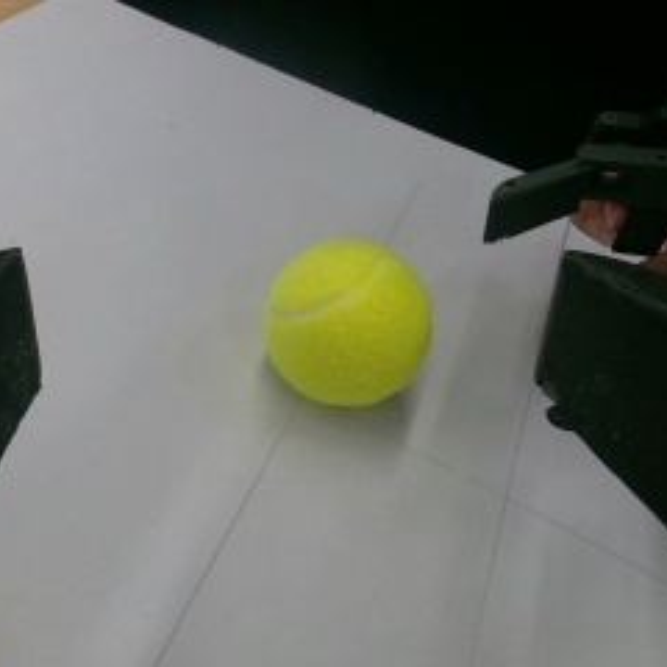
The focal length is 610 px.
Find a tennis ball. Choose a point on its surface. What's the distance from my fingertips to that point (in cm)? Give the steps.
Where the fingertips would meet: at (276, 307), depth ≈ 10.8 cm
Tennis ball: at (351, 312), depth ≈ 21.5 cm
Ahead = object depth - fingertip depth = 21.5 - 10.8 = 10.7 cm
Right of the fingertips ≈ 3.2 cm
Down from the fingertips ≈ -0.3 cm
Distance = sqrt(ahead^2 + right^2 + down^2) = sqrt(10.7^2 + 3.2^2 + (-0.3)^2) = 11.2 cm
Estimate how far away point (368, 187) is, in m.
0.369
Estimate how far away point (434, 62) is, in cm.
87.0
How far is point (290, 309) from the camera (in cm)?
22.5
